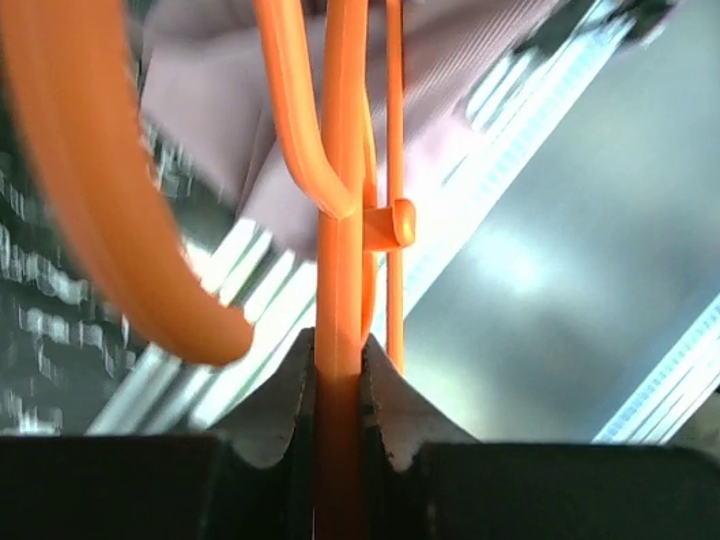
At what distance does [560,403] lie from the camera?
0.597m

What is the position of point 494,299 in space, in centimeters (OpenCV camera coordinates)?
(12.8, 2.8, 50.7)

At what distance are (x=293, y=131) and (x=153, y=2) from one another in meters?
0.308

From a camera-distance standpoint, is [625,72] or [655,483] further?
[625,72]

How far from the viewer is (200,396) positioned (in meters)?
0.444

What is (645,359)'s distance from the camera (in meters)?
0.619

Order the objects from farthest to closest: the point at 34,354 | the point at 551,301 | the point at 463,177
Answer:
the point at 551,301
the point at 463,177
the point at 34,354

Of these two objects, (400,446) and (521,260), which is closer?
(400,446)

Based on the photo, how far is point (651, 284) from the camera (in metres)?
0.573

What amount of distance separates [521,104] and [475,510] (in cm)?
44.9

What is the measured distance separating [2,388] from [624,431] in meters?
0.664

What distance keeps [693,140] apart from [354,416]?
54.7cm

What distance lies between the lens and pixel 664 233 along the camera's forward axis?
550mm

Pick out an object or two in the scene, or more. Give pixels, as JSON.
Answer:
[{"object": "orange hanger", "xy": [346, 155]}]

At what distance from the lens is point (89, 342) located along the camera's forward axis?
1.294 feet

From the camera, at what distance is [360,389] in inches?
4.22

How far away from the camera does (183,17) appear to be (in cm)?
33.6

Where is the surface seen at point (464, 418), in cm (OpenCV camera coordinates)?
(10.9, 15.5, 55.5)
